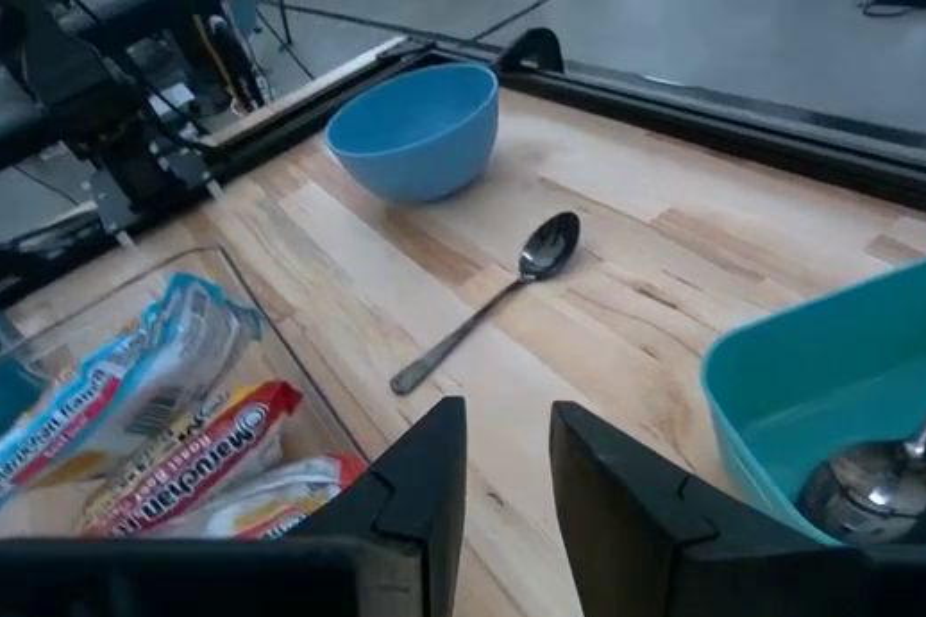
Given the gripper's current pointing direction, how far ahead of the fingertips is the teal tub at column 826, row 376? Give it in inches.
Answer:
5.7 inches
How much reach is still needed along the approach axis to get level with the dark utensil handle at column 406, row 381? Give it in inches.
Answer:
9.0 inches
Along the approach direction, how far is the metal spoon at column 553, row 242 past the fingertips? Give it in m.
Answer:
0.288 metres
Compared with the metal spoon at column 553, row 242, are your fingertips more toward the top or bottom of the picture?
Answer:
Bottom
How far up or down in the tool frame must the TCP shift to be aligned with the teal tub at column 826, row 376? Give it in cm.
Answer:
Down 6.0 centimetres
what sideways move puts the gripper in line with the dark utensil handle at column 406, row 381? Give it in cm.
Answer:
Left 4.1 centimetres
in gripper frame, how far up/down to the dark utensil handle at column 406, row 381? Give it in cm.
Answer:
Down 10.3 centimetres
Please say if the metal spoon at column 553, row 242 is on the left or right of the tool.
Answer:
Right
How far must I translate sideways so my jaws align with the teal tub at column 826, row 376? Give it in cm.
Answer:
Right 16.0 centimetres
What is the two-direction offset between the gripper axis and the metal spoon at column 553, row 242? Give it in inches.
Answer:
Right 2.1 inches / down 1.2 inches
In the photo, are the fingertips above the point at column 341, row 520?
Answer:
Yes
